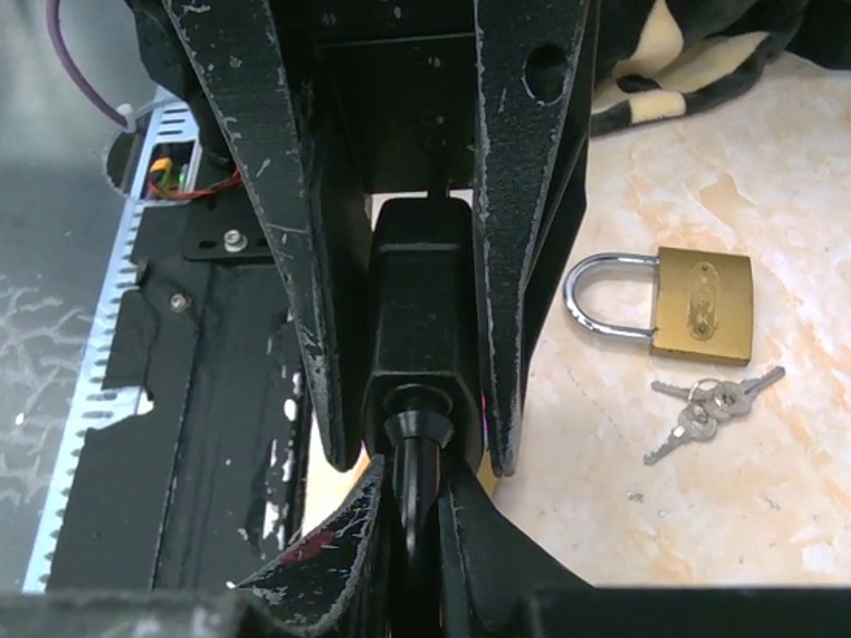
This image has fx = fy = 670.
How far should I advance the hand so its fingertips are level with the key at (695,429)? 11.8 cm.
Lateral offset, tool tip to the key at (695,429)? Right 13.3 cm.
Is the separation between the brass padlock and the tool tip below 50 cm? Yes.
